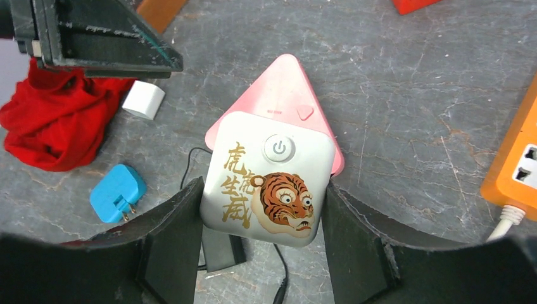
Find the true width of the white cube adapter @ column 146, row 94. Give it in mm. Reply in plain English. Edge to edge, the white cube adapter @ column 146, row 94 spans 44 mm.
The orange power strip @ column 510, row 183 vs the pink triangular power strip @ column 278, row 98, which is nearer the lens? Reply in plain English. Between the orange power strip @ column 510, row 183 and the pink triangular power strip @ column 278, row 98, the one closer to the camera is the orange power strip.
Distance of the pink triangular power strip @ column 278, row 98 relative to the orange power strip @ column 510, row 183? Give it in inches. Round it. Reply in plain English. Between the orange power strip @ column 510, row 183 and the pink triangular power strip @ column 278, row 98, the distance is 8 in.
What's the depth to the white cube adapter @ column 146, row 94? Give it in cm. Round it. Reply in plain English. The white cube adapter @ column 146, row 94 is at a depth of 36 cm.
